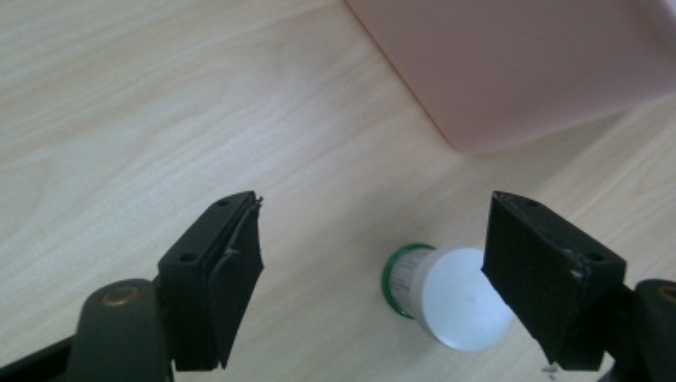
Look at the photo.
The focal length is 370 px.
What's the camera's distance to point (563, 203)?
A: 221 millimeters
B: 125 millimeters
A
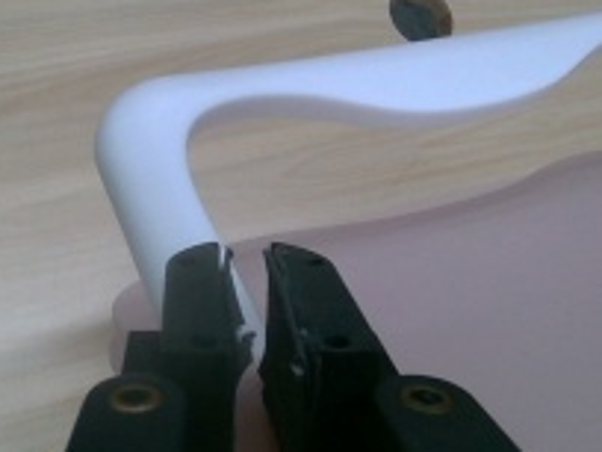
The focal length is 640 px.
What's the camera's distance to the round grommet at pixel (420, 7)?
A: 482 millimeters
B: 139 millimeters
C: 258 millimeters
D: 899 millimeters
A
